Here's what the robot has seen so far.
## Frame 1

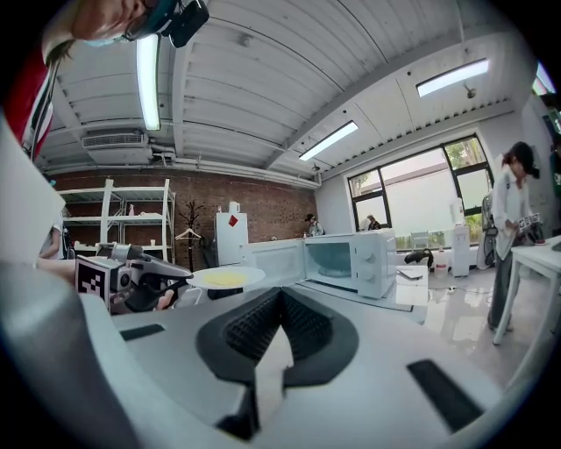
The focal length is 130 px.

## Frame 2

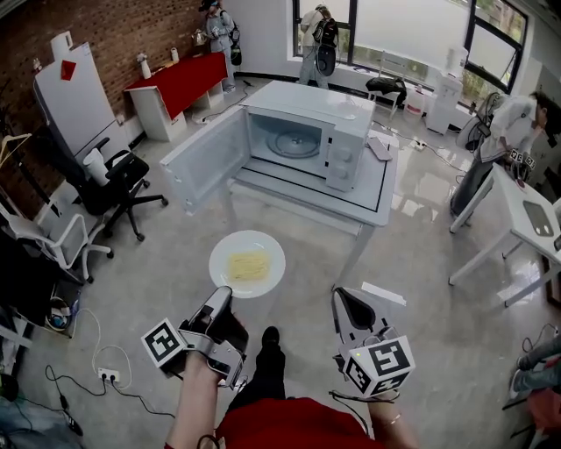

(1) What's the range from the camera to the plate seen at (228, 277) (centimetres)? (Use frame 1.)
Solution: The plate seen at (228, 277) sits about 23 centimetres away.
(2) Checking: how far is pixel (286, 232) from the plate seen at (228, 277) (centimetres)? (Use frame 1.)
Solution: Roughly 301 centimetres in a straight line.
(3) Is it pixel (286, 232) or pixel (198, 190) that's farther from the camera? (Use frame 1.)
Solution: It would be pixel (286, 232).
